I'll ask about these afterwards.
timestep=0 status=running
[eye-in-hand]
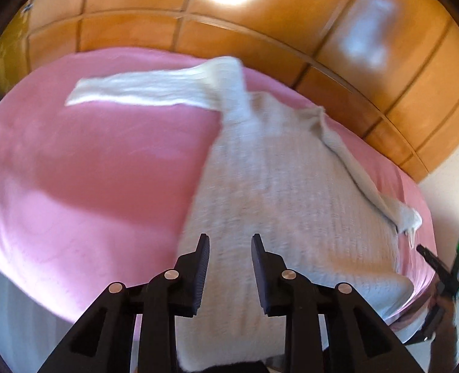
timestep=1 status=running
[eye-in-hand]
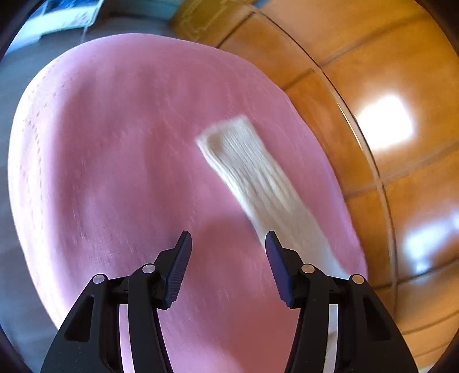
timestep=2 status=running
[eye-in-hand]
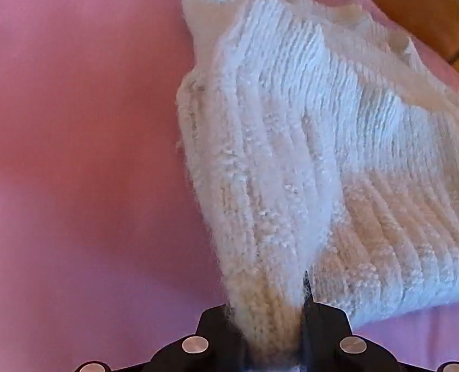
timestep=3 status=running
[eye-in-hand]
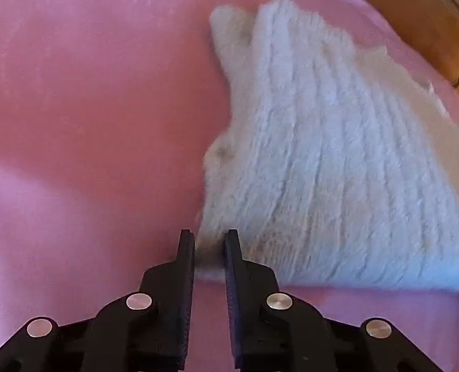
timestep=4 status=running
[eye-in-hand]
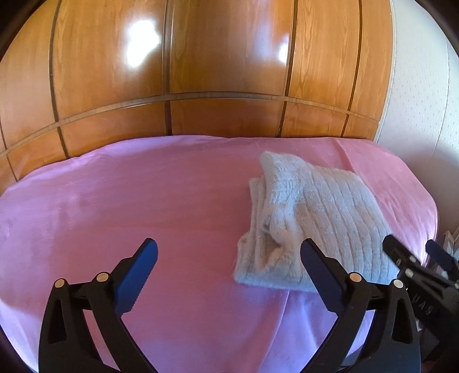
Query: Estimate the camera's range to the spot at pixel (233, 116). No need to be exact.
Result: Roughly 21 inches.
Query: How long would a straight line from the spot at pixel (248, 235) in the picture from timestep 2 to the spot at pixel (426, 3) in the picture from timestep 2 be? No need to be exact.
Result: Roughly 26 inches.
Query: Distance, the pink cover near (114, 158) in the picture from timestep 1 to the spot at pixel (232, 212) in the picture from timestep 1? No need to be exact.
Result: Roughly 5 inches.
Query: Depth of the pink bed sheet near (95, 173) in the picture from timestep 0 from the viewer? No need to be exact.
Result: Roughly 8 inches.
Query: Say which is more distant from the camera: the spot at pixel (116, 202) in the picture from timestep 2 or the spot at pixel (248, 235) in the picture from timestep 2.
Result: The spot at pixel (116, 202) in the picture from timestep 2.
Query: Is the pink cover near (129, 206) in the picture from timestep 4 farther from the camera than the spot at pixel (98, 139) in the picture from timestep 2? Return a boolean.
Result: True
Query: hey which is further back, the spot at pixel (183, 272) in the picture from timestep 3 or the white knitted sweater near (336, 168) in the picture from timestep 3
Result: The white knitted sweater near (336, 168) in the picture from timestep 3.
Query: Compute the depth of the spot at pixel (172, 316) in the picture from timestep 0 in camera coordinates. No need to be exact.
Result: Roughly 2 inches.
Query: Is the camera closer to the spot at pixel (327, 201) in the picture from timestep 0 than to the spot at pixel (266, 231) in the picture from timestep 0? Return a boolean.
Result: False
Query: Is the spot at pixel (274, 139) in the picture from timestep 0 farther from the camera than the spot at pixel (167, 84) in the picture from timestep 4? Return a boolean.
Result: False
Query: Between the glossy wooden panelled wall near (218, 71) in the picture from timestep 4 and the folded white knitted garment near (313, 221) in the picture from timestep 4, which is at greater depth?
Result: The glossy wooden panelled wall.
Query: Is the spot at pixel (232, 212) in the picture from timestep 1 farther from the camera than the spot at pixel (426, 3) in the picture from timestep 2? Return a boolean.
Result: False
